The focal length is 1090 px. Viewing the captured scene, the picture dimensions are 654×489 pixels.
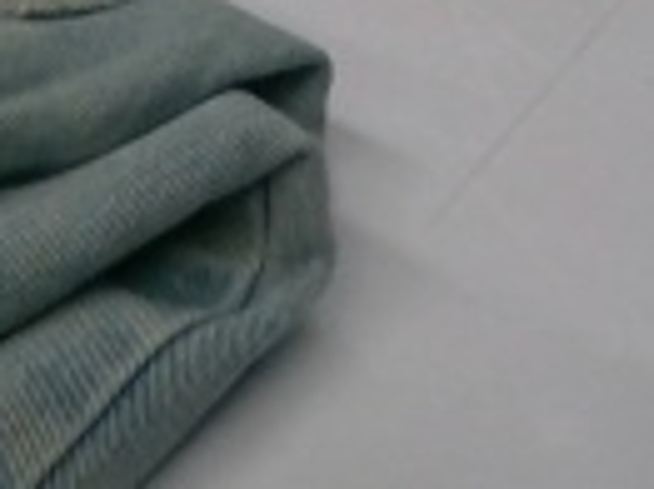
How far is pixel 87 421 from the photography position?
0.155 m

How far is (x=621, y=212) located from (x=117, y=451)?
0.102m

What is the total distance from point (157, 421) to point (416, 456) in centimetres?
3.9

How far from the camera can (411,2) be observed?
0.843ft

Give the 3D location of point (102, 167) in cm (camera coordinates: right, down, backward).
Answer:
(-3.4, -1.2, -16.7)

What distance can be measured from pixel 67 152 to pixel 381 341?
0.059 m

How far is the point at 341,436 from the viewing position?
16.9 centimetres

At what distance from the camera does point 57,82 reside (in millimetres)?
176

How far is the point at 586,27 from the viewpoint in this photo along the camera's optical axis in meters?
0.243

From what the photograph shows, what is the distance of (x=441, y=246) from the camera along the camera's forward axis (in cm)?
19.7

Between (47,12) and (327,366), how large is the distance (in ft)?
0.253

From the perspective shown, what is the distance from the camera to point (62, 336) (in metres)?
0.161

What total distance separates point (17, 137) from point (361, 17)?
0.111m

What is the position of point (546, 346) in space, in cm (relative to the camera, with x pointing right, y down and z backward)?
(3.6, 1.7, -17.9)

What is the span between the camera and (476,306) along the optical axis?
7.35 inches

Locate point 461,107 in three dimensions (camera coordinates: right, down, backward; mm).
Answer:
(28, -29, -226)

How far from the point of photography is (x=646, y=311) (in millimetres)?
182
